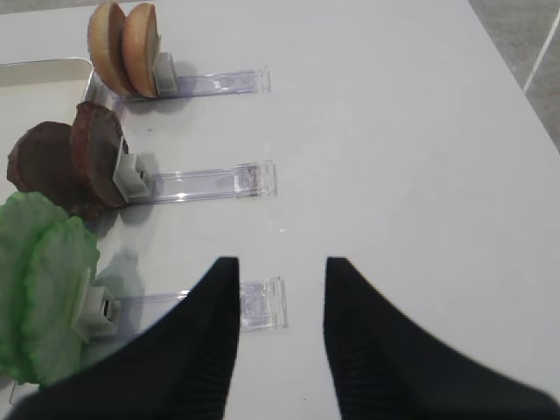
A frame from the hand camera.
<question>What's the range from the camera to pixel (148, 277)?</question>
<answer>34.4 cm.</answer>
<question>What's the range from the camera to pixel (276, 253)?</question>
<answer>35.4 cm.</answer>
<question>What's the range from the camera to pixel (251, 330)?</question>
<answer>31.7 cm.</answer>
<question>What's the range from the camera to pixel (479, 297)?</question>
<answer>33.2 cm.</answer>
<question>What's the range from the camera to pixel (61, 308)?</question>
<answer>26.4 cm.</answer>
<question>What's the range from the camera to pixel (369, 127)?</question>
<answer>44.0 cm.</answer>
